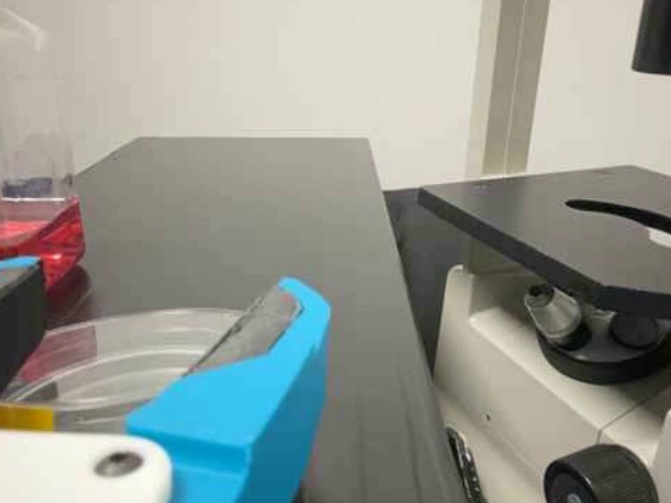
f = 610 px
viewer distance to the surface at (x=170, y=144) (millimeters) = 658
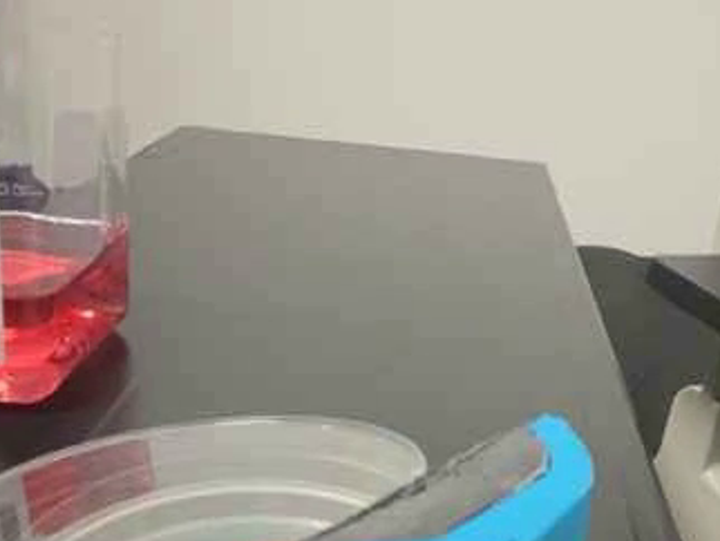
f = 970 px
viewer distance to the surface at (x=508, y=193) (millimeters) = 591
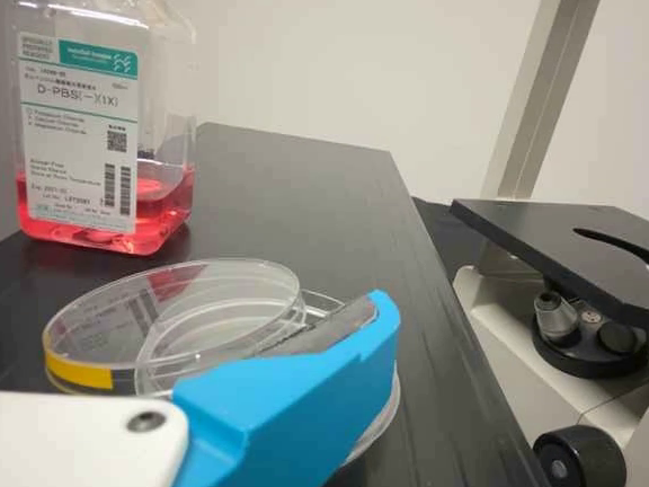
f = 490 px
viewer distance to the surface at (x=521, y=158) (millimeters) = 445
